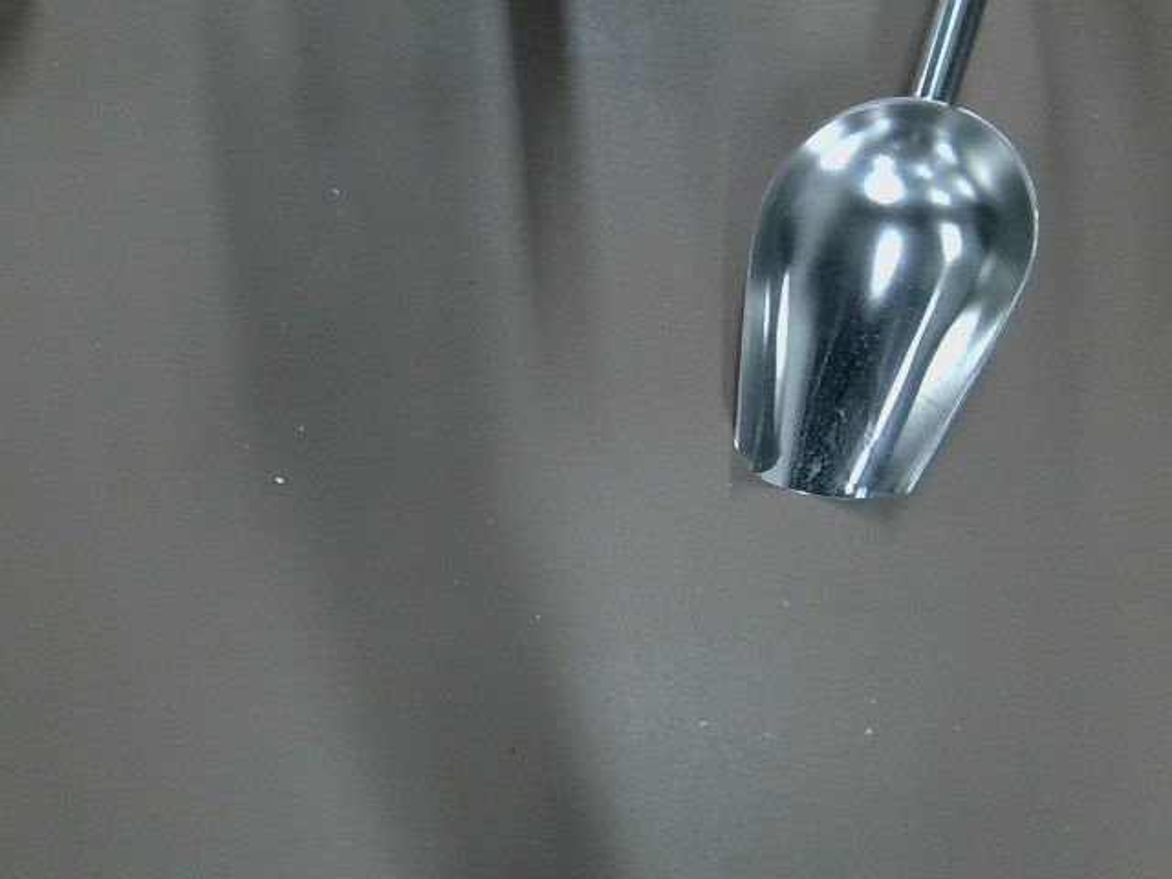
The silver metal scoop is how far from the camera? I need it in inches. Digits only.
11.8
